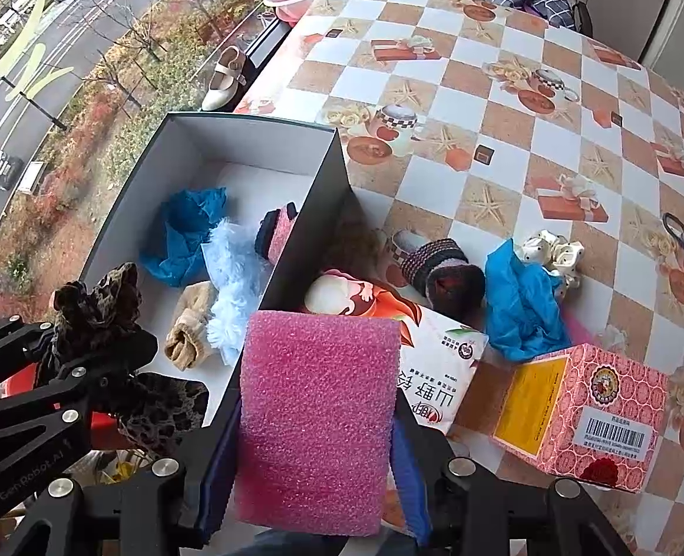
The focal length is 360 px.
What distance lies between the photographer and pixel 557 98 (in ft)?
1.284

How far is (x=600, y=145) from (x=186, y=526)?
0.532 metres

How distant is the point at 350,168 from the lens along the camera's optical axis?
401 millimetres

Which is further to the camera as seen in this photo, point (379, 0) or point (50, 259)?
point (50, 259)

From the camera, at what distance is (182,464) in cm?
6.9

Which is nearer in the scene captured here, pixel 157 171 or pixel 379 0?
pixel 157 171

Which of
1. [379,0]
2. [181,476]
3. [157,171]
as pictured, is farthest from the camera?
[379,0]

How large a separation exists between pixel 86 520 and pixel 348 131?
1.439ft

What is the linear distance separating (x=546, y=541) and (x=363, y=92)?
48.4 centimetres

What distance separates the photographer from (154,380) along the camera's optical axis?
16.4cm

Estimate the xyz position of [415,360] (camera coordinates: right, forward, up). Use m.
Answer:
(0.056, 0.265, -0.061)

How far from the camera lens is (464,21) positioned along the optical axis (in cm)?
44.9

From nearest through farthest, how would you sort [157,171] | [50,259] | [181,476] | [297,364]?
1. [181,476]
2. [297,364]
3. [157,171]
4. [50,259]

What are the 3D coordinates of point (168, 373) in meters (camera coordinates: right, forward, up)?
(-0.190, 0.355, -0.103)

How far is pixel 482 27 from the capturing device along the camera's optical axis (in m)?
0.442

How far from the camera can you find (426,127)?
0.403 metres

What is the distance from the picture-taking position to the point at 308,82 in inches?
17.82

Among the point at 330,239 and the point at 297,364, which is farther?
the point at 330,239

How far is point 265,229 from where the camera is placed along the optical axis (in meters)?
0.334

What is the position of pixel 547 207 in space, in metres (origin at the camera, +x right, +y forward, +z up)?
(0.228, 0.353, 0.081)

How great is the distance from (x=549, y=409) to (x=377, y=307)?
150 mm

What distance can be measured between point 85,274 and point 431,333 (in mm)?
331

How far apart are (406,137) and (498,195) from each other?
0.126 metres
